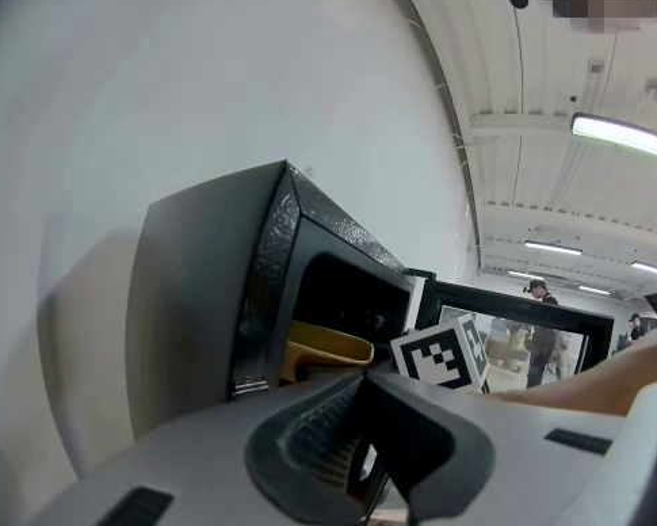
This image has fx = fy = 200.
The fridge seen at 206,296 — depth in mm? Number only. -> 106
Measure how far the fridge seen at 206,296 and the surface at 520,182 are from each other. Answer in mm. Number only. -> 3437
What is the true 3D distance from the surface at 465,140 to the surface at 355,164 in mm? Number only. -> 1809
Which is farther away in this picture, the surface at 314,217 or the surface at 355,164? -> surface at 355,164
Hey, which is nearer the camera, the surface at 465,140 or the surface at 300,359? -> surface at 300,359
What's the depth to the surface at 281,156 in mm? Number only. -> 507
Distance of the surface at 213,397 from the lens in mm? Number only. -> 98
